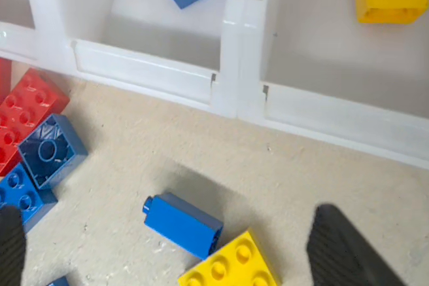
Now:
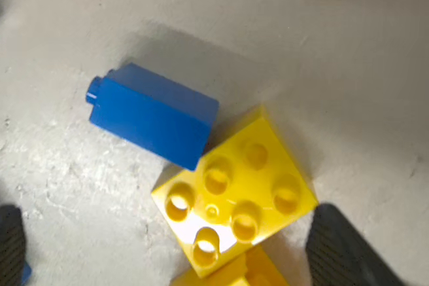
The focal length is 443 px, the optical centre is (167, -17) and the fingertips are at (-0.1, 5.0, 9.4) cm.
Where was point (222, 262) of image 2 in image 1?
out of view
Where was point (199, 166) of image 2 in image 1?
[207, 261]
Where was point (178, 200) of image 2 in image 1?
[193, 282]
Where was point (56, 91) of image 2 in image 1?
[119, 208]
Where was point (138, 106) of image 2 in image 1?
[175, 216]
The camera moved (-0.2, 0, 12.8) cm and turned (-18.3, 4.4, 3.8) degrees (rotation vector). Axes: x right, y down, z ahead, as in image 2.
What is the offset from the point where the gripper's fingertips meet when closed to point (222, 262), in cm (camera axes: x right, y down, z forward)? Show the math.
Match in image 1: out of view, so can't triangulate
Depth ≈ 15.0 cm
Right of the camera ≈ 1.9 cm
Down from the camera ≈ 8.9 cm
Offset = (right, down, depth) - fingertips = (1.9, 8.9, 15.0) - (-0.1, 5.0, 9.4) = (2.0, 3.9, 5.6) cm
Would closing now pinch that exact spot? no
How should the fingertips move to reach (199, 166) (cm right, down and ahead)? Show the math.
Match in image 1: (207, 261)
Lens distortion: small, but non-square pixels can throw off triangulation
Depth ≈ 15.2 cm
Right of the camera ≈ 1.1 cm
Down from the camera ≈ 5.9 cm
Offset = (right, down, depth) - fingertips = (1.1, 5.9, 15.2) - (-0.1, 5.0, 9.4) = (1.2, 0.9, 5.8) cm
Would closing now pinch that exact spot? no
